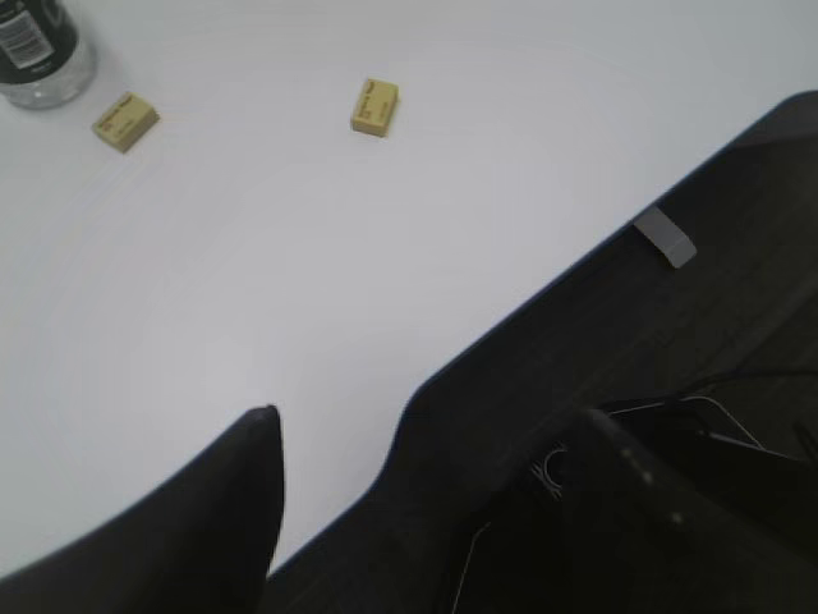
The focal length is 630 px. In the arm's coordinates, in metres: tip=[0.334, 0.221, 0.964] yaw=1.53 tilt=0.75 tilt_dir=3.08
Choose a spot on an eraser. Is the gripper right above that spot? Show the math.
Eraser: pixel (123, 124)
Where the gripper would land: (404, 531)
Error right in the picture ≈ -0.168 m
Error up in the picture ≈ 0.208 m
Picture right, in the arm's axes = (cos(yaw), sin(yaw)) = (cos(1.53), sin(1.53)) = (0.041, 0.999)
Picture up, in the arm's axes = (-sin(yaw), cos(yaw)) = (-0.999, 0.041)
Move = error right · picture right + error up · picture up = -0.168 · (0.041, 0.999) + 0.208 · (-0.999, 0.041) = (-0.215, -0.159) m
New position = tip + move = (0.334, 0.221) + (-0.215, -0.159) = (0.119, 0.062) m
Length of the move = √((-0.215)² + (-0.159)²) = 0.267 m
Lined up (within 0.02 m)? 0.267 ≥ 0.02, so no
